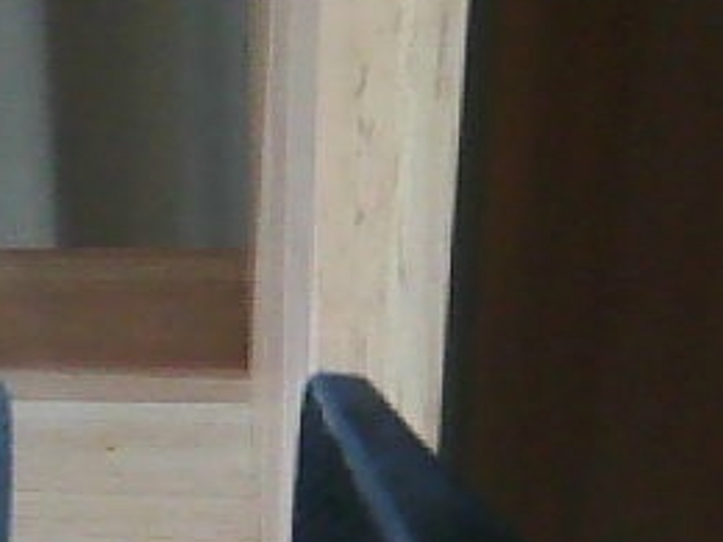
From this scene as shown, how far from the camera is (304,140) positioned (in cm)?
15.9

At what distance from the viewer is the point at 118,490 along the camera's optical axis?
384 mm

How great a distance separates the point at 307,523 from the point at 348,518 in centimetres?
1.4

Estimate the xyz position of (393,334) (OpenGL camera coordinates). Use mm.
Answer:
(4, -7, -165)

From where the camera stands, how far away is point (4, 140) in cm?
59.0

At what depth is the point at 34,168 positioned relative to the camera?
603 mm

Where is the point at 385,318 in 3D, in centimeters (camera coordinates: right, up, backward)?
(0.3, -0.5, -16.4)

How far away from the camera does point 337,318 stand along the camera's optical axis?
164mm

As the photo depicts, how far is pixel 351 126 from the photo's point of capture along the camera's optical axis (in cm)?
15.0

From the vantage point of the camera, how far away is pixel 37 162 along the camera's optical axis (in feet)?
1.975

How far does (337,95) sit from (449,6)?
0.049 feet

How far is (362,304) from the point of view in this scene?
163mm

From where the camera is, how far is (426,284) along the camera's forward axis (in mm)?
161

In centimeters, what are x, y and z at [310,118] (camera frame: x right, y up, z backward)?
(-0.6, 1.7, -15.4)
